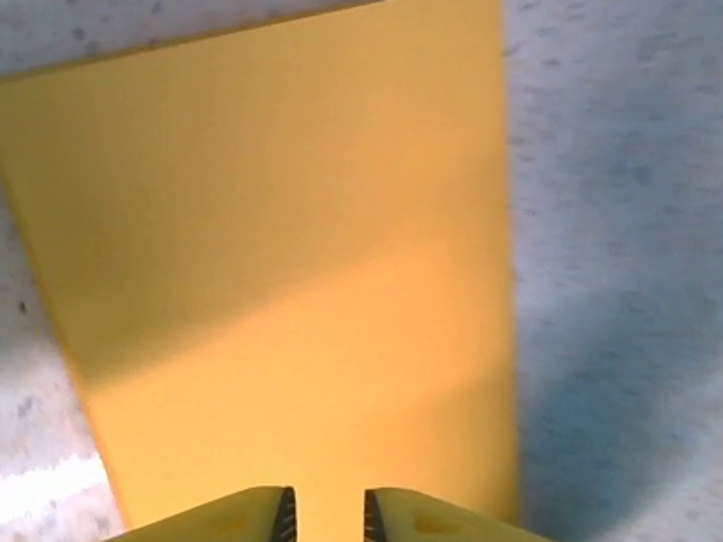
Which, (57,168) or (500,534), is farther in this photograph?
(57,168)

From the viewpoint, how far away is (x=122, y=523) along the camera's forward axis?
126mm

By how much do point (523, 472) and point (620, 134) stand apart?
0.310 feet

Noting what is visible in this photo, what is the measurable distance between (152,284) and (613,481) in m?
0.169

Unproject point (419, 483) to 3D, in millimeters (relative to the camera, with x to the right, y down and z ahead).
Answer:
(14, 52, 168)

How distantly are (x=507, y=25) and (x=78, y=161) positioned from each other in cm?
9.4

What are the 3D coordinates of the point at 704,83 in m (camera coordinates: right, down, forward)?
(0.095, -0.052, 0.195)

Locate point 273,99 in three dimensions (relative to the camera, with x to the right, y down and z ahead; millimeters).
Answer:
(-16, -31, 121)

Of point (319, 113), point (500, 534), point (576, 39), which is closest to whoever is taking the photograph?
point (500, 534)

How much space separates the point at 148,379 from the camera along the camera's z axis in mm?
121

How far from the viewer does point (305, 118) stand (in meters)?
0.126

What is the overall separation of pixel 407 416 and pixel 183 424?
0.055 meters

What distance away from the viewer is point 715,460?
0.852 ft

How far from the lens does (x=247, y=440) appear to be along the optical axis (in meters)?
0.136

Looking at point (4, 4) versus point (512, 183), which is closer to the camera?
point (4, 4)

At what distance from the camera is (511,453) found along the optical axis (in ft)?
0.615

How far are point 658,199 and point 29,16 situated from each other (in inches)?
6.55

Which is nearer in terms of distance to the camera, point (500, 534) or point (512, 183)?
point (500, 534)

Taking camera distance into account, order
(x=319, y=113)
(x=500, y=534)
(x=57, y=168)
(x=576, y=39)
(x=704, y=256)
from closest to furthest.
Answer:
(x=500, y=534) → (x=57, y=168) → (x=319, y=113) → (x=576, y=39) → (x=704, y=256)

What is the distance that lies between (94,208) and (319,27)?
5.1 centimetres

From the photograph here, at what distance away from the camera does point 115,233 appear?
0.111 m

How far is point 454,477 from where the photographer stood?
17.6cm

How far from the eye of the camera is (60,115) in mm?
102
